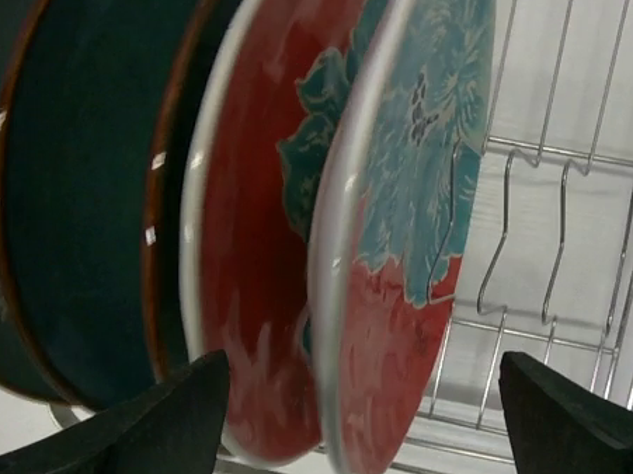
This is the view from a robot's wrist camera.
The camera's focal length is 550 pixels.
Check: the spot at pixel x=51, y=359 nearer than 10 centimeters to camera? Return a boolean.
false
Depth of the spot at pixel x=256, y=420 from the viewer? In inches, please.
7.2 inches
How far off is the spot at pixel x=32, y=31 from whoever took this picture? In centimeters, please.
15.5 centimeters
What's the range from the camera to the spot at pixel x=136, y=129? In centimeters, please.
14.8 centimeters
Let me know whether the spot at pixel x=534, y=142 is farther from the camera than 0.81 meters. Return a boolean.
false
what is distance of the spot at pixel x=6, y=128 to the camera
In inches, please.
6.1 inches
